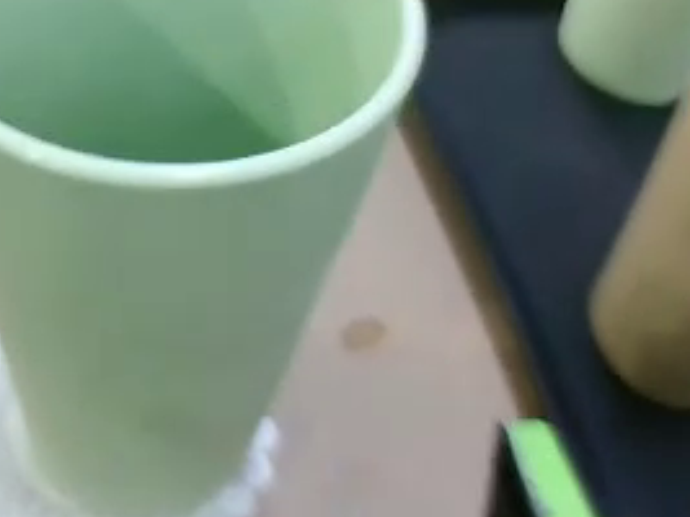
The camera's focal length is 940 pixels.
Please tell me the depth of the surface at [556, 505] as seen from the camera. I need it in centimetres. 12.1 cm
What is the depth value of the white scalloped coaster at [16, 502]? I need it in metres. 0.249 m
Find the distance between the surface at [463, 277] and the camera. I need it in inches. 12.8 in
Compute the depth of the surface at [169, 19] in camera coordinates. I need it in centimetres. 19.3 cm
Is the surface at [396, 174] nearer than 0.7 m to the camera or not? yes
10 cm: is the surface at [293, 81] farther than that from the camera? yes
